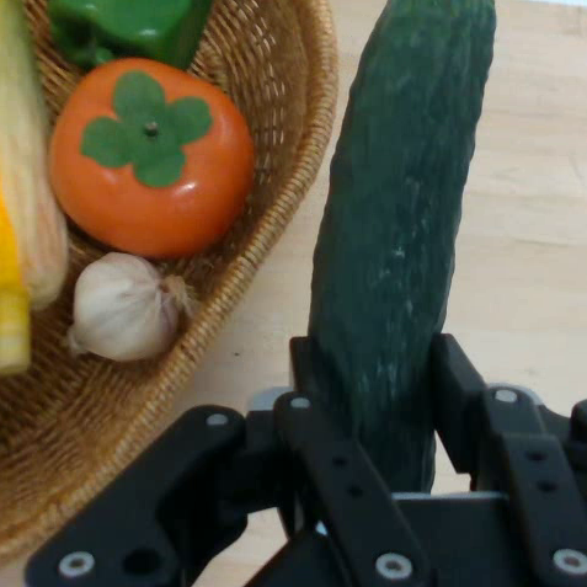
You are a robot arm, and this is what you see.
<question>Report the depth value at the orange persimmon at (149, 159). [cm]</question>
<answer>30.8 centimeters or so.</answer>
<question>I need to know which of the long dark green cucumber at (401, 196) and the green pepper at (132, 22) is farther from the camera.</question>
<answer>the green pepper</answer>
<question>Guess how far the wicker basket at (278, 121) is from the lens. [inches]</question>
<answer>It's roughly 14.5 inches from the lens.</answer>
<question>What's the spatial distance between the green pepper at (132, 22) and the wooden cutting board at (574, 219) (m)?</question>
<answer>Best guess: 0.240 meters.</answer>
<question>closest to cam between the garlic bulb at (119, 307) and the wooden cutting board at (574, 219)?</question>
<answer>The garlic bulb, I think.</answer>
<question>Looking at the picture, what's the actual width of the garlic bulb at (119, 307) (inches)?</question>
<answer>About 1.8 inches, judging by the image.</answer>
